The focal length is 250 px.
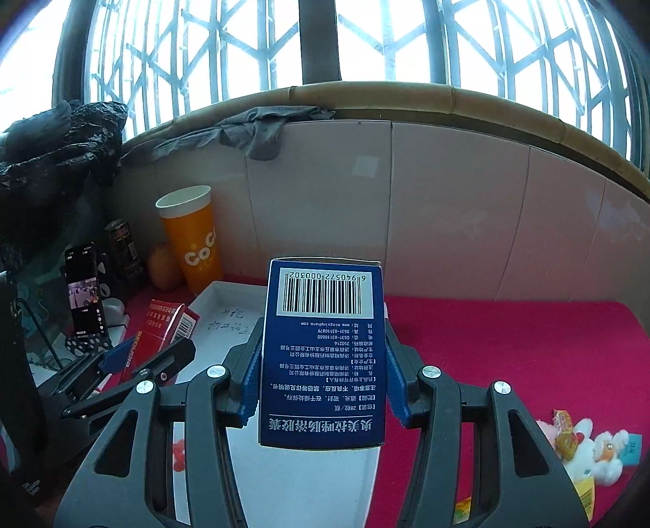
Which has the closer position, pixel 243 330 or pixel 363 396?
pixel 363 396

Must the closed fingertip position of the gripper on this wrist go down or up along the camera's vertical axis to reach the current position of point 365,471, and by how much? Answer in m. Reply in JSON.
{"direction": "down", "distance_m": 0.143}

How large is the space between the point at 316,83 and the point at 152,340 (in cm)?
34.5

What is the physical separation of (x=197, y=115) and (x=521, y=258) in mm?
553

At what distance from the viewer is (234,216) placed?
0.368m

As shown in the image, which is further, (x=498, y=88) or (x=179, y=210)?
(x=498, y=88)

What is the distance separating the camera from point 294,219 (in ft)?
1.150

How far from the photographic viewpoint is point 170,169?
13.65 inches

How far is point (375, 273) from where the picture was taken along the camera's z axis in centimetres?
10.7

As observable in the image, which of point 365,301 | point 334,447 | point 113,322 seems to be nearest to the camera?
point 334,447

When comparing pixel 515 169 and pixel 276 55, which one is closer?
pixel 515 169

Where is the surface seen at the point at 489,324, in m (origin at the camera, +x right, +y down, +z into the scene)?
(0.244, 0.086, 0.299)

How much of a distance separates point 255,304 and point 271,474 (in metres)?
0.233

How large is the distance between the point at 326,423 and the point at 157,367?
0.359 ft

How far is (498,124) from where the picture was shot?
9.74 inches

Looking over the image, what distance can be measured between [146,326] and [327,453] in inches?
7.46

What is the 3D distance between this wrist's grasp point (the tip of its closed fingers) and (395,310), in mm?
245

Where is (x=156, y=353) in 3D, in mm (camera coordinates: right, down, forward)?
(-105, 56, 127)

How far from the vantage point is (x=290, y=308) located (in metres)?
0.099

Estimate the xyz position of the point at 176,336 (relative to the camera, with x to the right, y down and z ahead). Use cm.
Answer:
(-10.1, 4.9, 14.8)

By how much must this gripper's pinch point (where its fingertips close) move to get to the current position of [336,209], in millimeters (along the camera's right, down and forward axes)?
(19, -112, 201)

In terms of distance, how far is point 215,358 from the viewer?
0.913 ft

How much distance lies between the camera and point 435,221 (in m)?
0.306

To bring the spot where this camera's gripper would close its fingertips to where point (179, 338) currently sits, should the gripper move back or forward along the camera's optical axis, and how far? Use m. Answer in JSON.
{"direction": "forward", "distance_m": 0.020}

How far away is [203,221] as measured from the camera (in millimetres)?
317

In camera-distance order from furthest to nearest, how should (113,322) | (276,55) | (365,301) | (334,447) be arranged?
1. (276,55)
2. (113,322)
3. (365,301)
4. (334,447)

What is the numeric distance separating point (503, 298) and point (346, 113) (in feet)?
1.231
